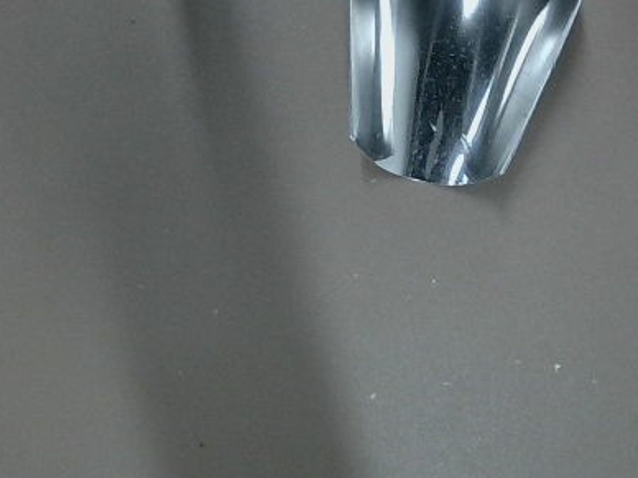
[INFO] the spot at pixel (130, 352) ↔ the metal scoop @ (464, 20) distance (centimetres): 21.3
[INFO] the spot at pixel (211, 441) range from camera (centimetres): 36.7
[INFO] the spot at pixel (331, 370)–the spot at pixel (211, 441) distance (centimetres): 6.5
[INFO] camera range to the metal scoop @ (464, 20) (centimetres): 30.7
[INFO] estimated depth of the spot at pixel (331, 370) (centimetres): 35.7
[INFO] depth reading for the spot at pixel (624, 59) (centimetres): 32.3
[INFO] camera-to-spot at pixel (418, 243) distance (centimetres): 34.5
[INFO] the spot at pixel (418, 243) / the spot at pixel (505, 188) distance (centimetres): 4.7
